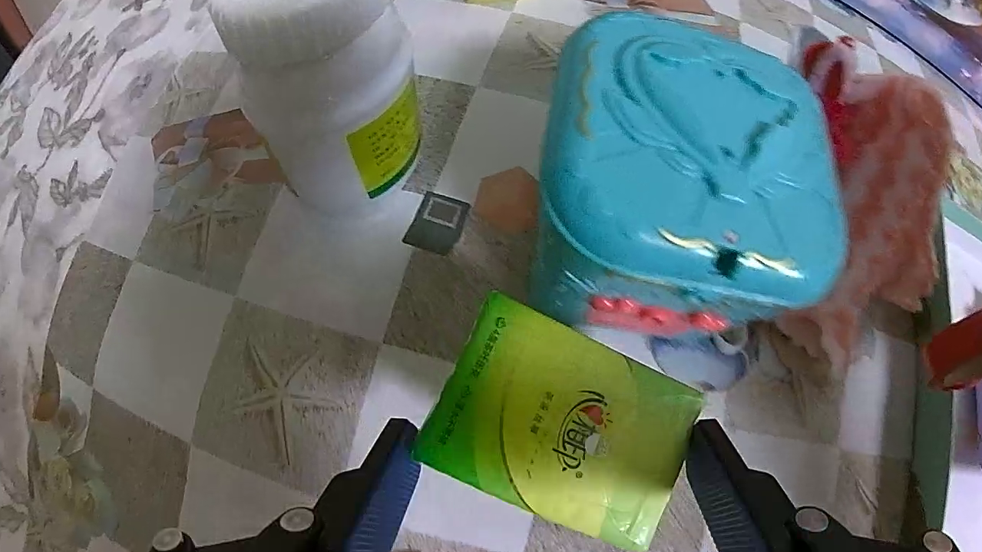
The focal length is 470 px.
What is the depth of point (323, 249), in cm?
16.8
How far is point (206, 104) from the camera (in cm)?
17.7
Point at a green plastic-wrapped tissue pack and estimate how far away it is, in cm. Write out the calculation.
Location: (553, 423)
Edges: (524, 508), (604, 346)
Size in the image = √((604 - 524)² + (508 - 346)²) = 181 px
Physical size ≈ 4.3 cm
Depth = focal length × physical size / size in the image = 470 × 4.3 / 181 = 11.2 cm
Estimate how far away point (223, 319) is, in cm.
15.3
